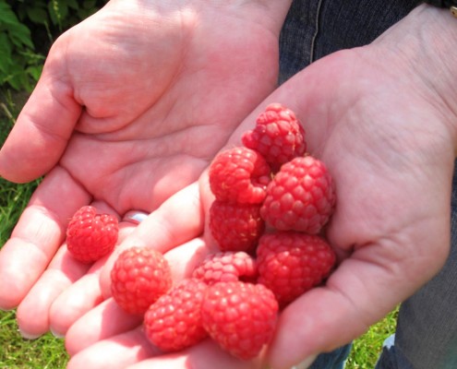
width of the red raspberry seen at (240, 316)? Approximately 21 millimeters
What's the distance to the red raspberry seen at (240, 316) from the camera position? Approximately 255 millimeters
